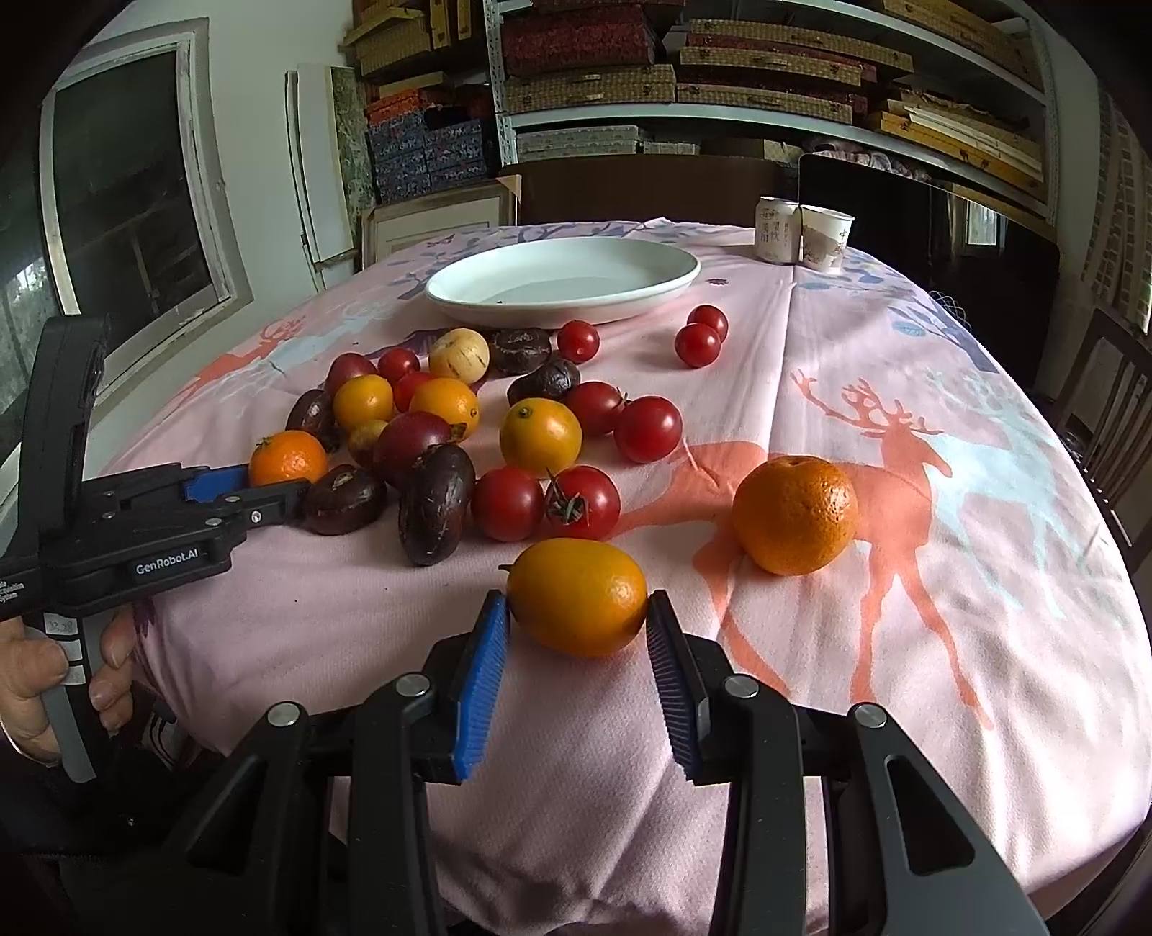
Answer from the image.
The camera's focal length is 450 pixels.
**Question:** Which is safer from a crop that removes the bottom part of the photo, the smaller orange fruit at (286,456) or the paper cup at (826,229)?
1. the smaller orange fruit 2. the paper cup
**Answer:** 2

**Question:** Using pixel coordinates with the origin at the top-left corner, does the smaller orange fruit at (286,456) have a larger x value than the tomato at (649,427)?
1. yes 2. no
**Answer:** 2

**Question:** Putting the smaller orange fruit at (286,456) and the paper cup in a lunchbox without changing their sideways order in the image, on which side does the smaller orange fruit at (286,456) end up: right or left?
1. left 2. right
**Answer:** 1

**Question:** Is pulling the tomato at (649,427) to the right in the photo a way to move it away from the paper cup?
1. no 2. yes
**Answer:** 1

